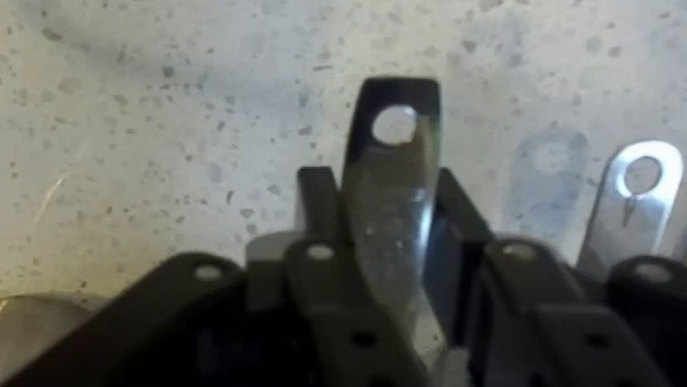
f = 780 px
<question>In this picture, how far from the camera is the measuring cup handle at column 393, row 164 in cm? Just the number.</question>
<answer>16.2</answer>
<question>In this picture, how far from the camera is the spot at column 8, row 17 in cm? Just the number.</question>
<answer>18.4</answer>
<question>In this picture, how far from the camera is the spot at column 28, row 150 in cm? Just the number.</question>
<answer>20.0</answer>
